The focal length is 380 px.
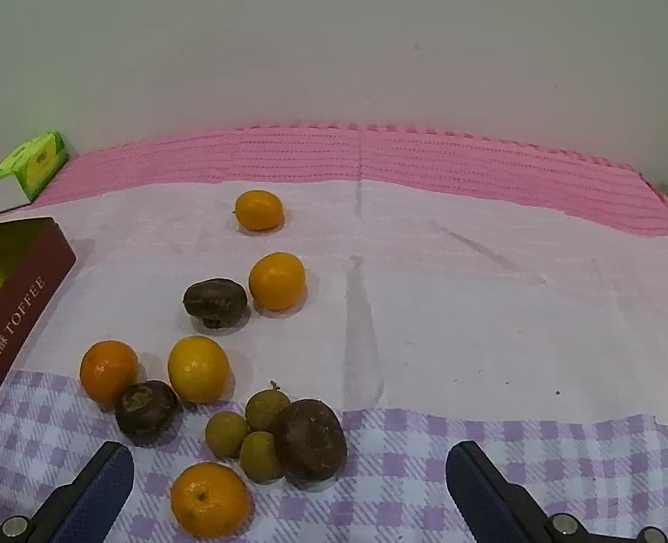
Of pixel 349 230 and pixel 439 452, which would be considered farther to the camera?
pixel 349 230

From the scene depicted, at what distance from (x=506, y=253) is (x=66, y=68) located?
611 mm

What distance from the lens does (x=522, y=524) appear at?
60 mm

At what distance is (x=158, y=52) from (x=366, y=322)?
44.5 centimetres

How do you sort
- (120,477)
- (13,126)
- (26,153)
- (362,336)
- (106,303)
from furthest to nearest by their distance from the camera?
1. (13,126)
2. (26,153)
3. (106,303)
4. (362,336)
5. (120,477)

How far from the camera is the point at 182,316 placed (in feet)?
0.83

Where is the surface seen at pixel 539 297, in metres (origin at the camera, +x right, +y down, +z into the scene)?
(0.165, 0.014, 0.270)

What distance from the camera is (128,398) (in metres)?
0.18

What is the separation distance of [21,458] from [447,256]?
0.35m

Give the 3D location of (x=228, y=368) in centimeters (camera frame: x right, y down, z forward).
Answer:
(-6.0, 5.4, 20.3)

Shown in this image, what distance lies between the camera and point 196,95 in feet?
1.49

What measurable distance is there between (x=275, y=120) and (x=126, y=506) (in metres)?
0.47

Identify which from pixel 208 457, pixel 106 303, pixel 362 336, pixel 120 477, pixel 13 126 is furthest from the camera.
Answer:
pixel 13 126

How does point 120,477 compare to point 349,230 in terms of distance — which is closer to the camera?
point 120,477

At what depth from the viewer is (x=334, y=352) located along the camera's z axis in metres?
0.23

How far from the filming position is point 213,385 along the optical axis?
19.2 centimetres

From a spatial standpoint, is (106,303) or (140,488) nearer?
(140,488)

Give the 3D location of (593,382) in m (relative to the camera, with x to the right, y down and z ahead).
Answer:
(0.188, 0.068, 0.215)

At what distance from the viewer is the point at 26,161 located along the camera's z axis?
1.284 ft

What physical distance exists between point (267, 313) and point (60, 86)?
0.51 meters

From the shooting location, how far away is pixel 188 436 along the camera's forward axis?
189mm

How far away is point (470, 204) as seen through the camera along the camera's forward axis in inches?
14.05

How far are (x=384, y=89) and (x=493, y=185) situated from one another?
0.18 metres
